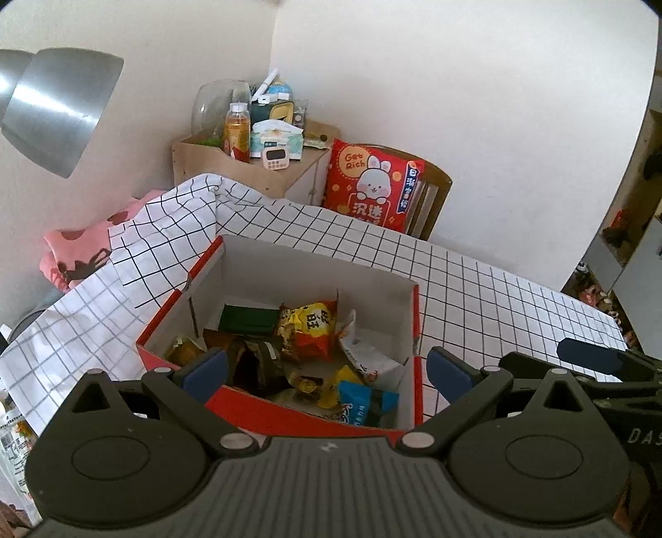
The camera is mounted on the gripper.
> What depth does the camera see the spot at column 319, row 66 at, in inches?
39.9 in
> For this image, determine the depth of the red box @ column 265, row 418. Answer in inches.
10.3 in
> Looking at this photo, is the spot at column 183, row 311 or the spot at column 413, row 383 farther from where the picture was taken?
the spot at column 183, row 311
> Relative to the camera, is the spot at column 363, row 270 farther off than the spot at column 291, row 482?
yes
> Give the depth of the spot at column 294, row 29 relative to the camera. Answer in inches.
36.6 in
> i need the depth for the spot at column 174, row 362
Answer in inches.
12.2 in
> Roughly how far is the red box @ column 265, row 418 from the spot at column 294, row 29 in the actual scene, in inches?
50.7 in
